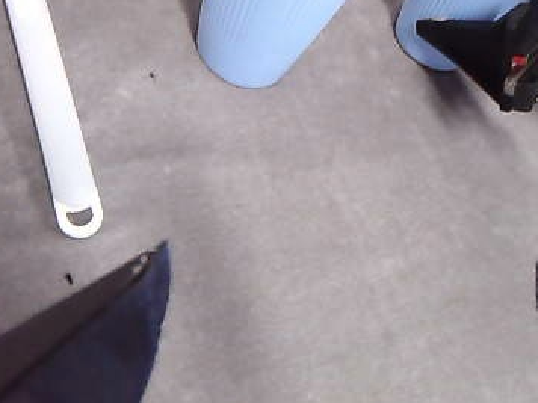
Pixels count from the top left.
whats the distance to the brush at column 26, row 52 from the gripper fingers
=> ~26.4 cm
